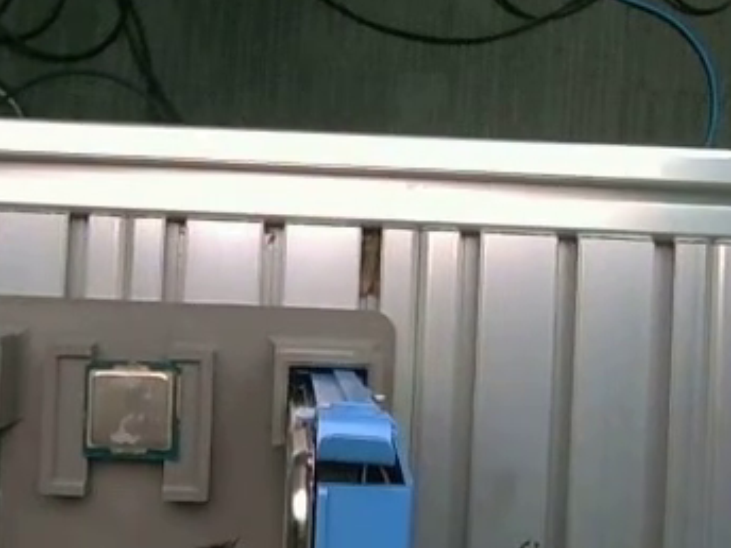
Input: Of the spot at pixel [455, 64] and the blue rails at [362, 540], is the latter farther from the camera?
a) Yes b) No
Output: b
